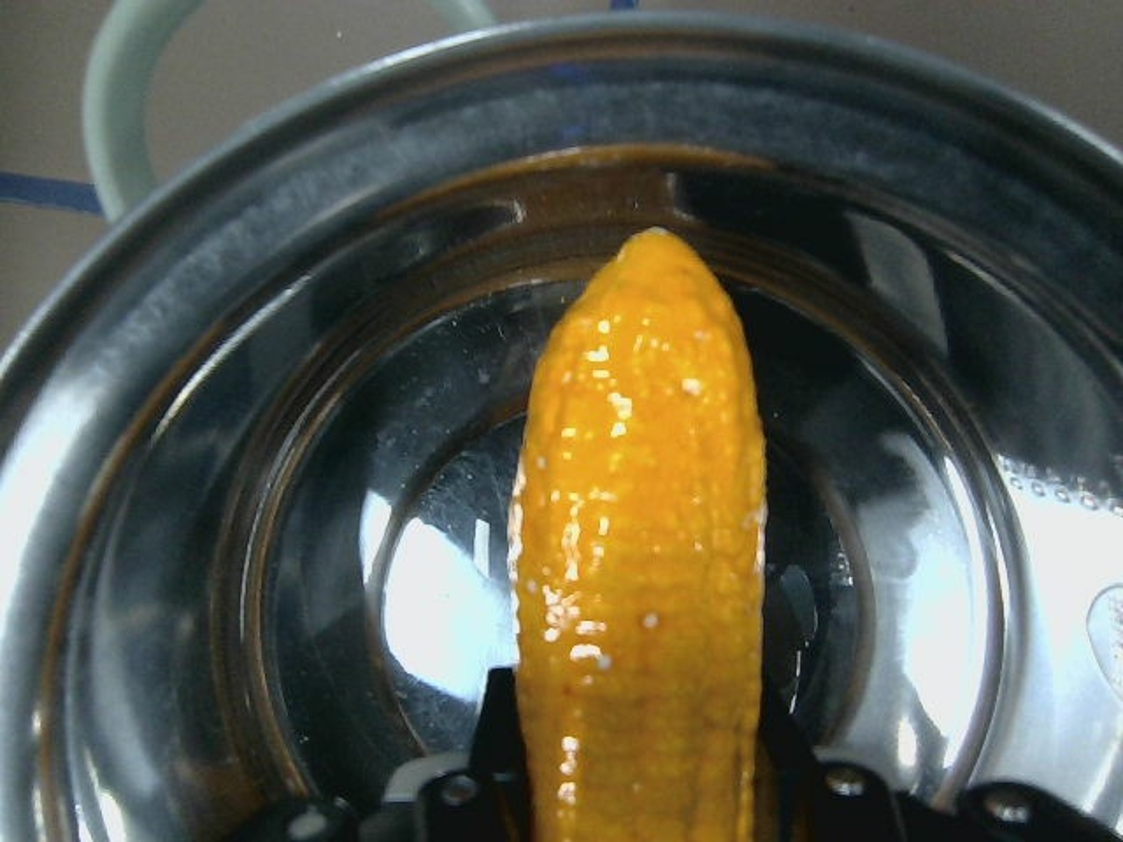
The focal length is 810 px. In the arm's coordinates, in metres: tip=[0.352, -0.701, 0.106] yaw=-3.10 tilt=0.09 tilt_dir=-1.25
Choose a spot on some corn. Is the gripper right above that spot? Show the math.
Corn: pixel (637, 504)
Where the gripper would land: (627, 720)
Offset right in the image ≈ 0.002 m
Offset up in the image ≈ 0.046 m
Image right, in the arm's axes = (cos(yaw), sin(yaw)) = (cos(-3.10), sin(-3.10)) = (-0.999, -0.042)
Image up, in the arm's axes = (-sin(yaw), cos(yaw)) = (0.042, -0.999)
Move = offset right · image right + offset up · image up = 0.002 · (-0.999, -0.042) + 0.046 · (0.042, -0.999) = (0.000, -0.046) m
Target = tip + move = (0.352, -0.701) + (0.000, -0.046) = (0.352, -0.747) m
Length of the move = √(0.000² + (-0.046)²) = 0.046 m
Lined up (within 0.02 m)? 0.046 ≥ 0.02, so no
